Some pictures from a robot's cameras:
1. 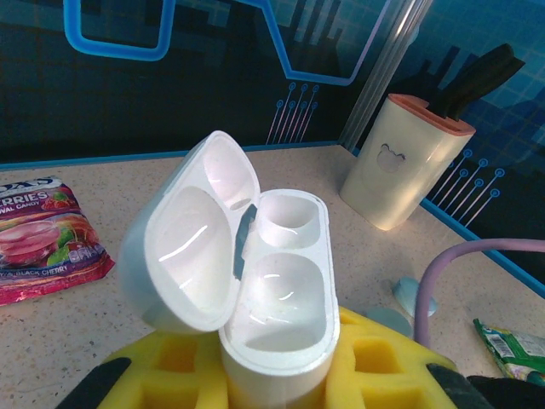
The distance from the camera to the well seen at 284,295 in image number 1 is 6.9 cm.
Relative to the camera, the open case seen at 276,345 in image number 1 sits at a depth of 6.0 cm.
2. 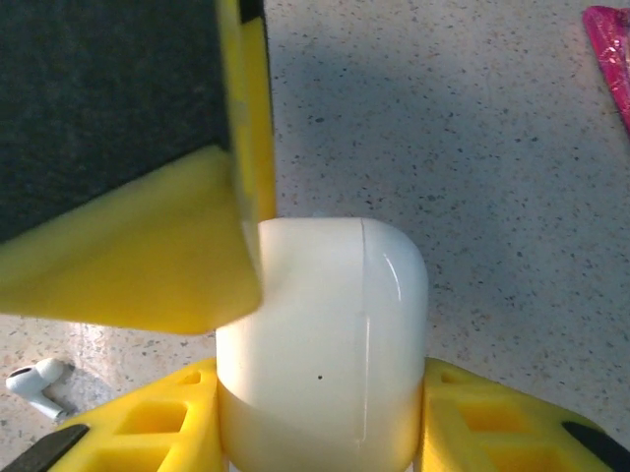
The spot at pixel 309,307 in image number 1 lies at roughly 6.5 cm from the camera.
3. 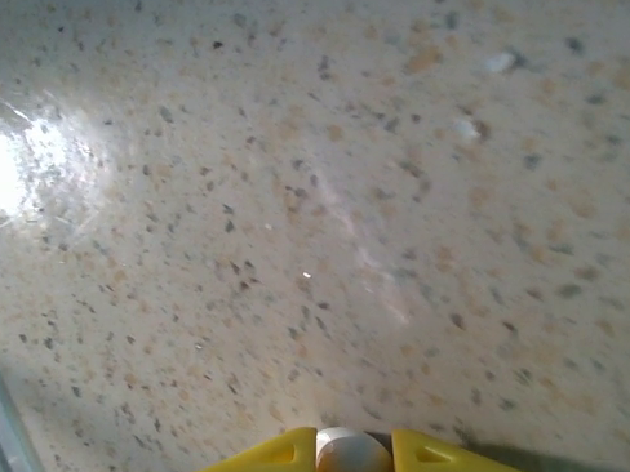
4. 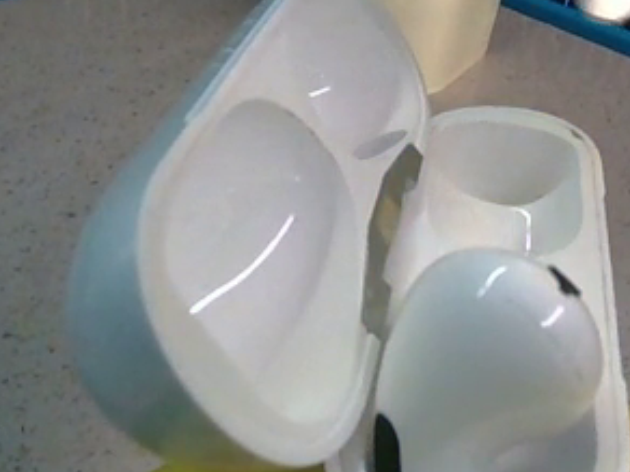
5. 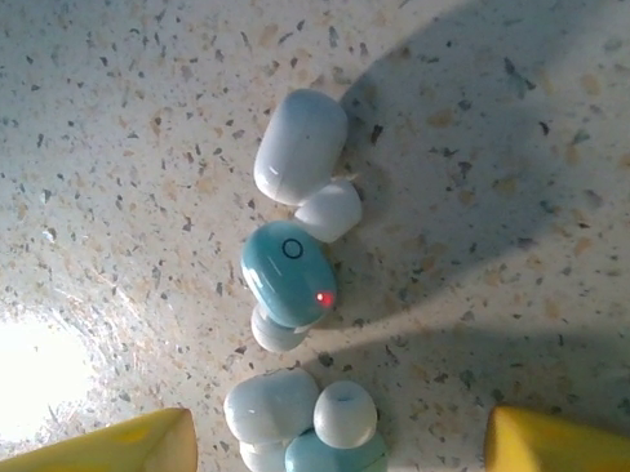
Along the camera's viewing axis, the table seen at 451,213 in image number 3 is 8.4 cm out.
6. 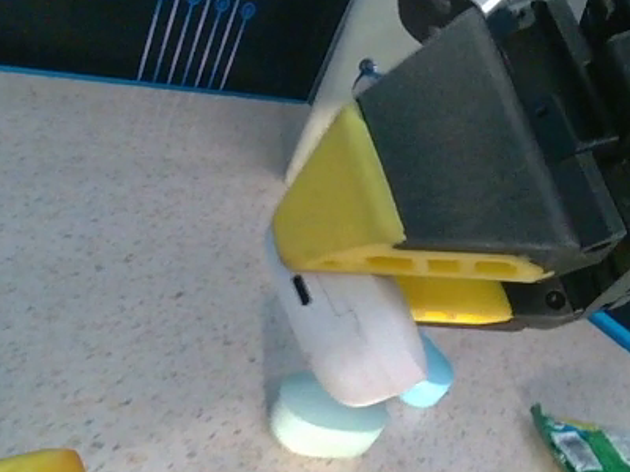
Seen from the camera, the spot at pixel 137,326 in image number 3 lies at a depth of 12.9 cm.
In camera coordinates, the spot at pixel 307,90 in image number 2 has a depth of 25.0 cm.
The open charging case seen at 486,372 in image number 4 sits 6.9 cm from the camera.
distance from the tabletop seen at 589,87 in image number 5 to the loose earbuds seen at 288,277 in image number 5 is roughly 5.9 cm
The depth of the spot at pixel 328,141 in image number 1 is 88.3 cm.
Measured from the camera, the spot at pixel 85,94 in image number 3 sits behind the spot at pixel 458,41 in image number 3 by 4.9 cm.
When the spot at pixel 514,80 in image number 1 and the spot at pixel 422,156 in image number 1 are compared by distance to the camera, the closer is the spot at pixel 422,156 in image number 1.
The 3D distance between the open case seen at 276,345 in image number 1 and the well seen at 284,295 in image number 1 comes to 1.1 cm.
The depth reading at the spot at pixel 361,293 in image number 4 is 7.6 cm.
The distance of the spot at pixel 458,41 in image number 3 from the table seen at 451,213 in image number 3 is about 2.7 cm.
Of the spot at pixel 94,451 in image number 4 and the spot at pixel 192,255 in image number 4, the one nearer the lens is the spot at pixel 192,255 in image number 4.
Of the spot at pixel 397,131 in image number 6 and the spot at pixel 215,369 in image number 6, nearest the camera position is the spot at pixel 397,131 in image number 6.
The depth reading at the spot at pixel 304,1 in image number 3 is 9.5 cm.
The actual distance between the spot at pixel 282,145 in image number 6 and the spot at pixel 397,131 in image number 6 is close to 52.1 cm.
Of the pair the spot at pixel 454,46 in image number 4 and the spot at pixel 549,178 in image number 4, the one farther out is the spot at pixel 454,46 in image number 4.
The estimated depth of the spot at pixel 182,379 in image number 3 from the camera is 12.2 cm.
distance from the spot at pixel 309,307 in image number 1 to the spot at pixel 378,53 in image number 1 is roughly 84.3 cm
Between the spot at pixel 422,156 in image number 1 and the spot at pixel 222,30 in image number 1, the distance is 36.7 cm.
